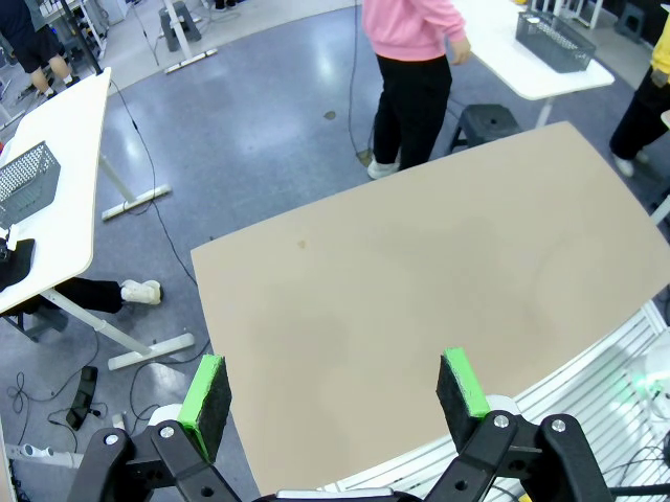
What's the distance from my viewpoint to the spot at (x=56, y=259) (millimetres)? 913 millimetres
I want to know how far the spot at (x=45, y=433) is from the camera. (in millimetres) 1472 millimetres
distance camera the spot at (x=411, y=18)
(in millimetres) 1041 millimetres
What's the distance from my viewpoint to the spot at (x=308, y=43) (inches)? 112.6 inches
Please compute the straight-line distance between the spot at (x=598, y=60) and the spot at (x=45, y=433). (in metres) 5.099 metres
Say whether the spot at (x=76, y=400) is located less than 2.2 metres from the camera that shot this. yes
